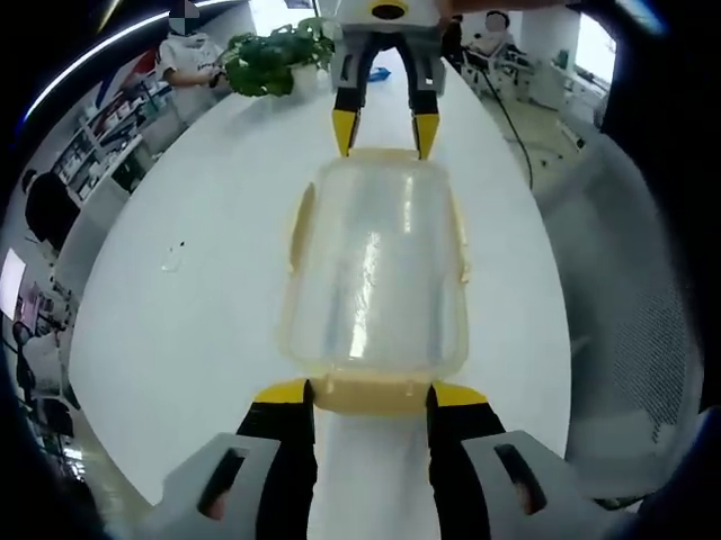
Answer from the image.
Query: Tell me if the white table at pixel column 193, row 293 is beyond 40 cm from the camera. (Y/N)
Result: N.
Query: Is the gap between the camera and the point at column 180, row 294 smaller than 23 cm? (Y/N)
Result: N.
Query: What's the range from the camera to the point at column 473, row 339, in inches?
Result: Looks like 9 in.
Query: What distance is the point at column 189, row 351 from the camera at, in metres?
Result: It's about 0.24 m away.
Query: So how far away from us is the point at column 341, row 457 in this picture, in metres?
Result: Roughly 0.17 m from the viewpoint.
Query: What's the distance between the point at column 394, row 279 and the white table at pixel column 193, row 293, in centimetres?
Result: About 29 cm apart.
